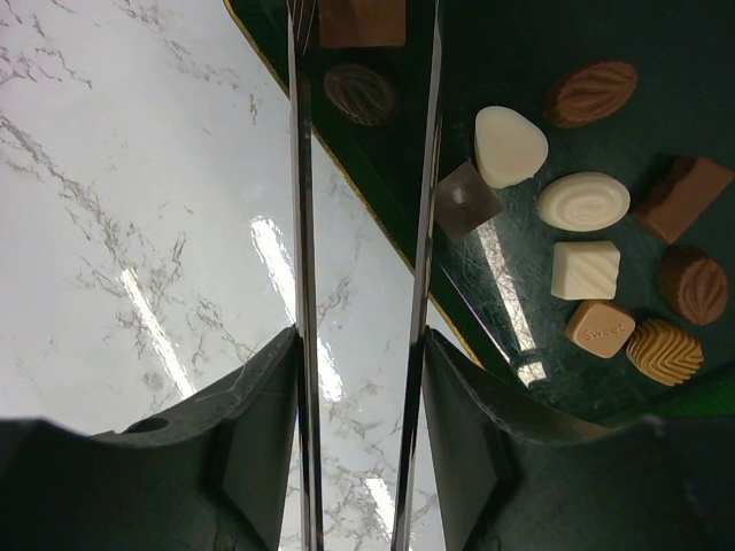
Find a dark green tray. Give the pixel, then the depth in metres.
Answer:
(689, 69), 0.189 metres

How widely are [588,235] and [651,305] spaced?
4.9 centimetres

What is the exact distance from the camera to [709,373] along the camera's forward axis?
228mm

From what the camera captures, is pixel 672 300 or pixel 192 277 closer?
pixel 672 300

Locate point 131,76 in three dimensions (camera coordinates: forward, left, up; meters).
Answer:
(0.220, 0.116, 0.099)

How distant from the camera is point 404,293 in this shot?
0.779ft

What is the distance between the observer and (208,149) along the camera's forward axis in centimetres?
22.7

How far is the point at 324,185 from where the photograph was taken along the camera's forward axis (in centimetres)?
22.5

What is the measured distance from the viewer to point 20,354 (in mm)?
280

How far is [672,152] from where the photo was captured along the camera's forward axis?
19.9cm

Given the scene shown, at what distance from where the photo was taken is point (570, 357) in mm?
234

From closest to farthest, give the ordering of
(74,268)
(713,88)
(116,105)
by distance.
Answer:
(713,88) → (116,105) → (74,268)

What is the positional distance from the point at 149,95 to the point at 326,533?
28.2 cm

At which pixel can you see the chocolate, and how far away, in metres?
(586, 201), 0.196 metres

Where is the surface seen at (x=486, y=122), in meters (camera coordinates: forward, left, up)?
(0.191, -0.052, 0.066)

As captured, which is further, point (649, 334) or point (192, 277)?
point (192, 277)

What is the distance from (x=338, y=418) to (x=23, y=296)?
20.2 centimetres

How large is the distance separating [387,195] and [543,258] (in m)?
0.08

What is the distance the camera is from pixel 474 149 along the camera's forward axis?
0.657 feet
